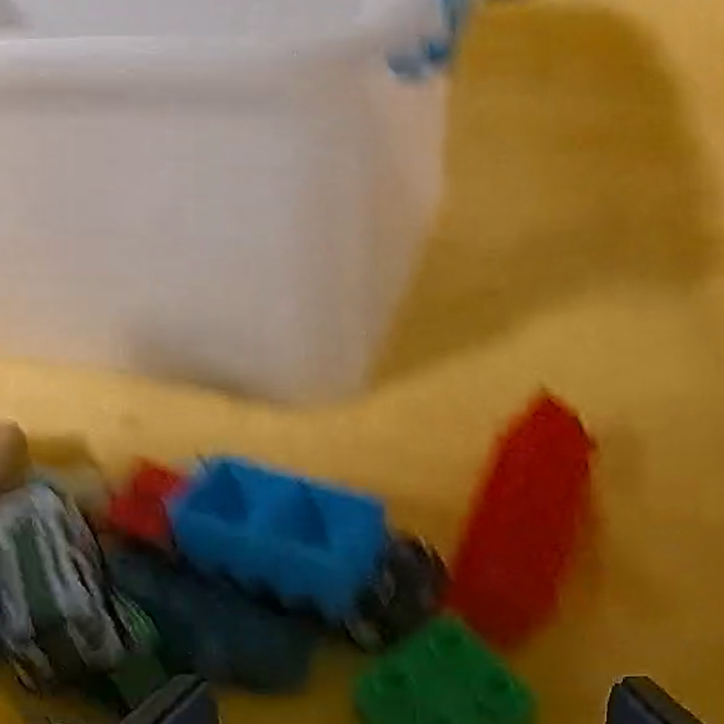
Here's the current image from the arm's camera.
40 mm of clearance, enough for the blue brick at x=299, y=542? Reply YES or NO.
YES
Which is nearer to the camera, would you say: the yellow cloth at x=639, y=248 or the white plastic bin at x=118, y=124?
the white plastic bin
Tell me how far into the scene the blue brick at x=299, y=542 sits, measured from the camera. [millimetres] A rough figure will do.
~222 mm
distance from the blue brick at x=299, y=542 to the white plastic bin at x=118, y=124 in millimetres? A rough figure will do.
~120 mm
